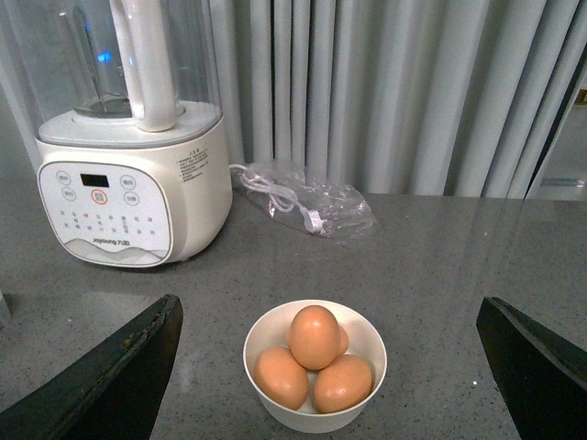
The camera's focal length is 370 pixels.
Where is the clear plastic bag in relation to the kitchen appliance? The plastic bag is on the table next to the appliance.
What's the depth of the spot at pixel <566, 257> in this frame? 50.9 cm
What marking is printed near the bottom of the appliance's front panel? A Joyoung brand logo
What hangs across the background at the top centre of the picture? A pale grey curtain
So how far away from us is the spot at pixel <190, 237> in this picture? 44.1 cm
